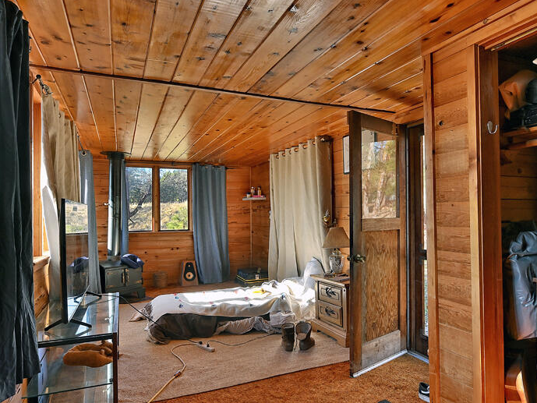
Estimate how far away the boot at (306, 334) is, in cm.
350.5
